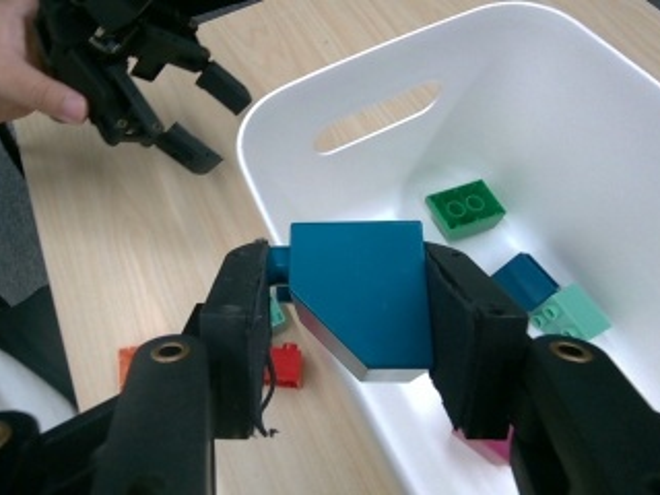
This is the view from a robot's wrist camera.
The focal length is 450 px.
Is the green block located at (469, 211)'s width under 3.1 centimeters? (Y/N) N
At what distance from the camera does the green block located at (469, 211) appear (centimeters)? ~31.2 centimeters
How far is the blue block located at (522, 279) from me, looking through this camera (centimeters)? ~28.5 centimeters
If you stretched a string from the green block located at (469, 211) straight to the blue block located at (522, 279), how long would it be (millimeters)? ~58 millimeters
